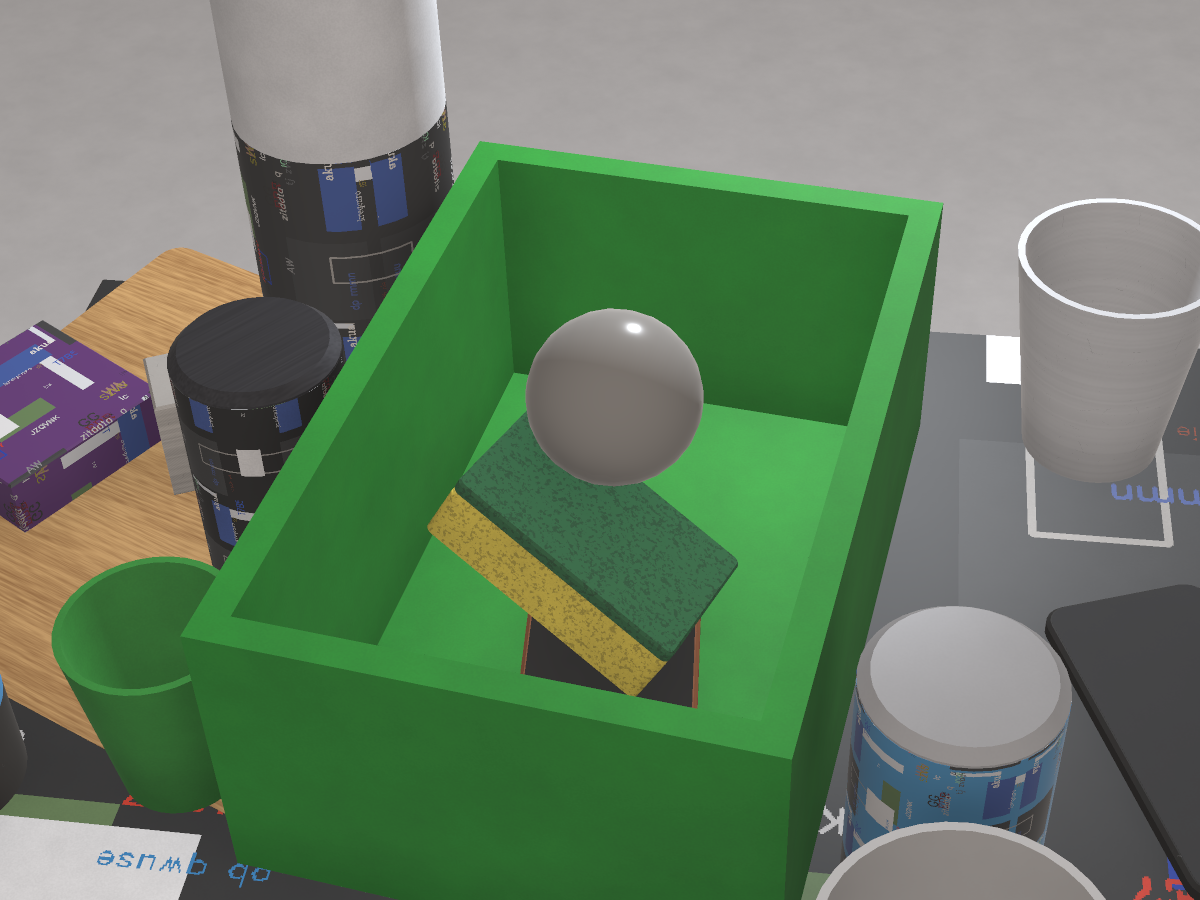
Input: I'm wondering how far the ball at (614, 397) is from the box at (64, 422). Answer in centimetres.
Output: Around 28.3 cm
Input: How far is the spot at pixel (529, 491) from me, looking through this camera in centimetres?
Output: Around 72.7 cm
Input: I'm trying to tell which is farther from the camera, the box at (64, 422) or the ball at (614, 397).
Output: The box
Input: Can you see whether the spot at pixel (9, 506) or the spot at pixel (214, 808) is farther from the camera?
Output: The spot at pixel (9, 506)
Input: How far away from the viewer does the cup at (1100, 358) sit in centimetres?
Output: Around 78.5 cm
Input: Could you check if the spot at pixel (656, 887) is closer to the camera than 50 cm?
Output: Nope
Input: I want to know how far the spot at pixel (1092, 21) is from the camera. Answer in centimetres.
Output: Around 275.9 cm
